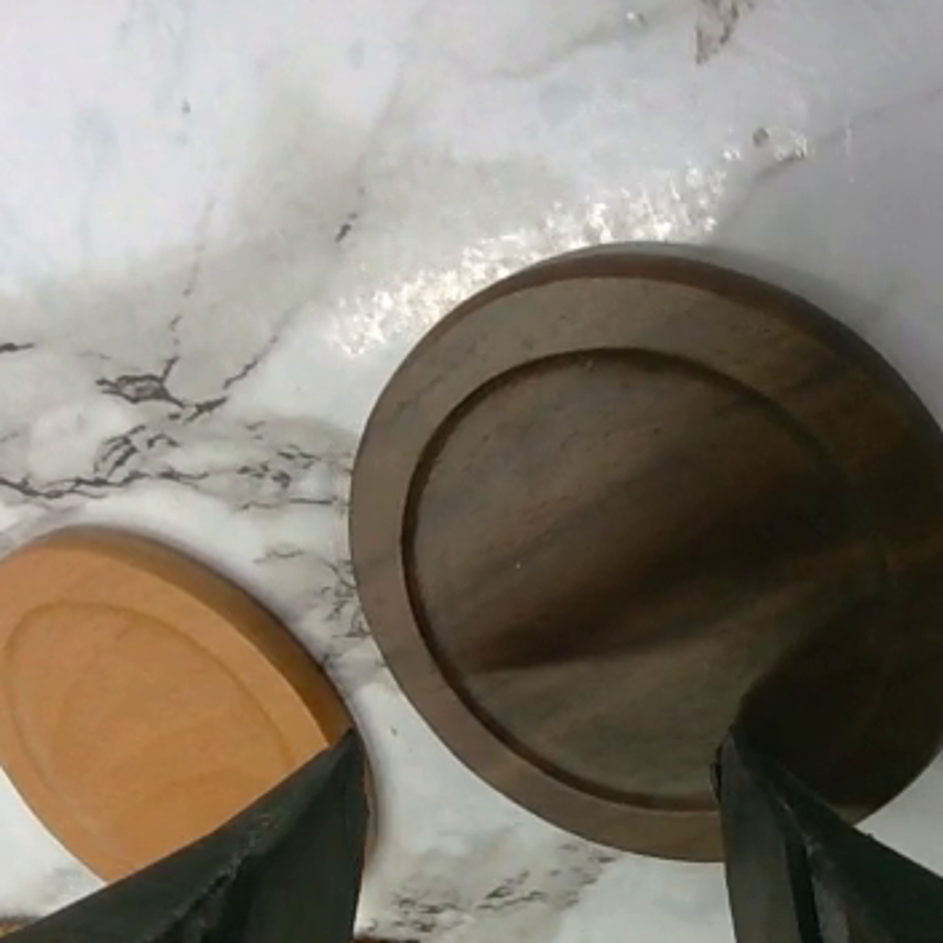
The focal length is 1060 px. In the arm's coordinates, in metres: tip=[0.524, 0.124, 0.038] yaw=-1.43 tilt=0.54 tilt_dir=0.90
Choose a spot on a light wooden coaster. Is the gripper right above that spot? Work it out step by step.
Light wooden coaster: at (146, 700)
Going straight down, the gripper lands at: (570, 729)
Gap right in the image: about -0.086 m
Gap up in the image: about -0.015 m (measured parallel to the ground, though from here the point appears above the landing spot)
Image right, in the arm's axes = (cos(yaw), sin(yaw)) = (cos(-1.43), sin(-1.43)) = (0.140, -0.990)
Image up, in the arm's axes = (-sin(yaw), cos(yaw)) = (0.990, 0.140)
Move = gap right * image right + gap up * image up = -0.086 * (0.140, -0.990) + (-0.015) * (0.990, 0.140) = (-0.027, 0.083) m
Goal = tip + move = (0.524, 0.124) + (-0.027, 0.083) = (0.497, 0.207) m
Length of the move = sqrt((-0.027)^2 + 0.083^2) = 0.087 m
Lined up (within 0.02 m)? 0.087 >= 0.02, so no
